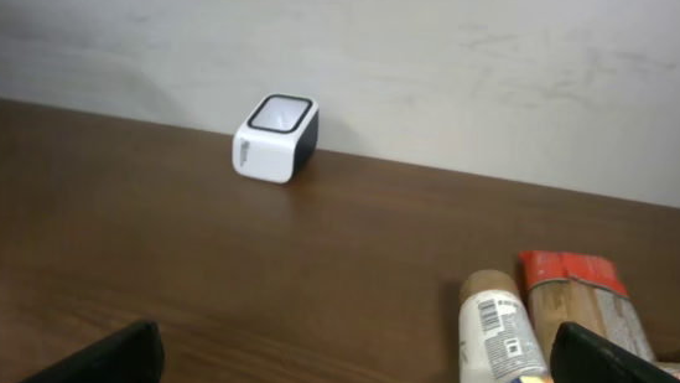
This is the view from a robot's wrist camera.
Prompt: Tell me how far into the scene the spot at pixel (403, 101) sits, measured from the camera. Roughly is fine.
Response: 60cm

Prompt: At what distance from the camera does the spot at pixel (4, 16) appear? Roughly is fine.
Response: 74cm

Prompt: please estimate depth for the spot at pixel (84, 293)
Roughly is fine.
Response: 35cm

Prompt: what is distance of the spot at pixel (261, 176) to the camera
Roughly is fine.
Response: 55cm

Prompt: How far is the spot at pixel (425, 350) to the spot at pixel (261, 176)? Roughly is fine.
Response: 33cm

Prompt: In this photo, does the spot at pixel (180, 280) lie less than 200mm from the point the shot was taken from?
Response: no

